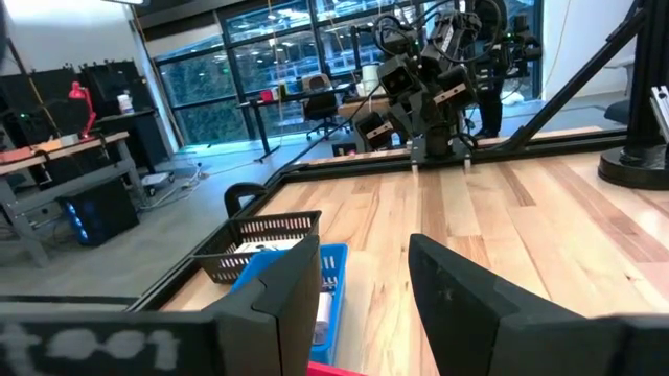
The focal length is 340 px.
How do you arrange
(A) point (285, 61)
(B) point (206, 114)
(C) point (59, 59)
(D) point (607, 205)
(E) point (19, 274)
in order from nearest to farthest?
(D) point (607, 205)
(E) point (19, 274)
(C) point (59, 59)
(A) point (285, 61)
(B) point (206, 114)

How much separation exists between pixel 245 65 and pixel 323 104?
1.552 m

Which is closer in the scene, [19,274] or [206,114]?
[19,274]

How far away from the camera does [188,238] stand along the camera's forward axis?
270.4cm

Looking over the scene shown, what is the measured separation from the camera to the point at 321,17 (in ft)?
13.966

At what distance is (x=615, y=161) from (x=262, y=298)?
668mm

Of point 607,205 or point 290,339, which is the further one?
point 607,205

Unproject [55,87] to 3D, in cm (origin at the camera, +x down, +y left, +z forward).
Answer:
(-106.8, 287.4, 342.3)

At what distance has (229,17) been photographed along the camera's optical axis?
14.848 ft

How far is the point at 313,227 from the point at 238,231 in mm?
150

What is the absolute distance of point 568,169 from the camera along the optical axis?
60.6cm

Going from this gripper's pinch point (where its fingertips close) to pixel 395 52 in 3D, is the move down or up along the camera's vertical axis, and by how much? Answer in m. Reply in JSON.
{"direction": "up", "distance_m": 0.254}

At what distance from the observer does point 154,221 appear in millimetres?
3198

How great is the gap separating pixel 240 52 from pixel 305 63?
3.085 feet

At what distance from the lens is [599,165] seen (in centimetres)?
56.6

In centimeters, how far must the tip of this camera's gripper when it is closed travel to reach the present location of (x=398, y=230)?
41.2

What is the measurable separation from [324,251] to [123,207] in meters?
3.354

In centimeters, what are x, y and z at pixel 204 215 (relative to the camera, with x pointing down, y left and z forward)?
(22.3, 122.5, 312.2)

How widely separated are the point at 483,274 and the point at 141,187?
4.022 metres

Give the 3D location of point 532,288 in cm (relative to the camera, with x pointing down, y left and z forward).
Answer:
(9.9, -19.8, 34.0)

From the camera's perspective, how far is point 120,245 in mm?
2803

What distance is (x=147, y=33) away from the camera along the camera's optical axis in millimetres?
4779

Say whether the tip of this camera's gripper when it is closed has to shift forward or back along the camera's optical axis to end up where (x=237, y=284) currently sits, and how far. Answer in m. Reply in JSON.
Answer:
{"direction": "forward", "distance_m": 0.243}

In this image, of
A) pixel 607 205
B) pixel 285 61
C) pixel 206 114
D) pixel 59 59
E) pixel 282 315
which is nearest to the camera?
pixel 282 315

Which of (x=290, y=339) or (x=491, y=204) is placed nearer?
(x=290, y=339)

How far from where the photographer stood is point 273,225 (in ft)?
1.788

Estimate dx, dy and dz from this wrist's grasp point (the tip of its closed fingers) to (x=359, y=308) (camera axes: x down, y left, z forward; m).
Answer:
(0.106, -0.013, 0.252)
